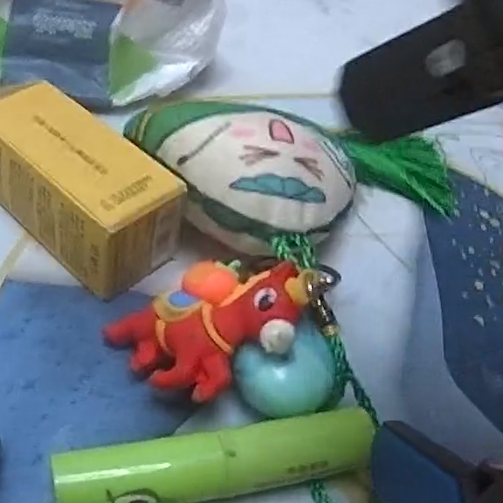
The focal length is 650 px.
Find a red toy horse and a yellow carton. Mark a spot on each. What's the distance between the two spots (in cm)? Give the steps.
Red toy horse: pixel (182, 336), depth ≈ 16.4 cm
Yellow carton: pixel (99, 203), depth ≈ 17.6 cm
Offset in the image plane ≈ 4.2 cm
Depth offset = 17.6 − 16.4 = 1.2 cm
Straight-line distance = √(offset in the image plane² + depth offset²) = √(4.2² + 1.2²) = 4.4 cm
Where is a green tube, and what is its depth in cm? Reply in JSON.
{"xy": [269, 454], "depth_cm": 15.0}
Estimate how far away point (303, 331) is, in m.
0.167
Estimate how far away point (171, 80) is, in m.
0.257
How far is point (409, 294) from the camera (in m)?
0.215
